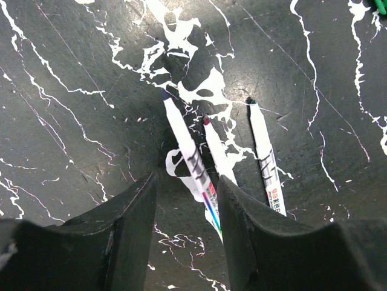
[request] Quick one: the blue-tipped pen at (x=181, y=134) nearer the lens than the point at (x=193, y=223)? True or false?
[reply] True
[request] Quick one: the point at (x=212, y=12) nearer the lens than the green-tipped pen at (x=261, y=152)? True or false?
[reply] True
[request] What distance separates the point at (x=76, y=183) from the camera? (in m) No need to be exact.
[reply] 0.16 meters
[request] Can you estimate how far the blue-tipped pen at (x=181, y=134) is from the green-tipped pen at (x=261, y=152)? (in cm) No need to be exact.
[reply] 5 centimeters
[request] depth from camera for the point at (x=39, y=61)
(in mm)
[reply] 129 millimeters
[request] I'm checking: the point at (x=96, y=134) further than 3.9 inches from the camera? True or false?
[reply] True
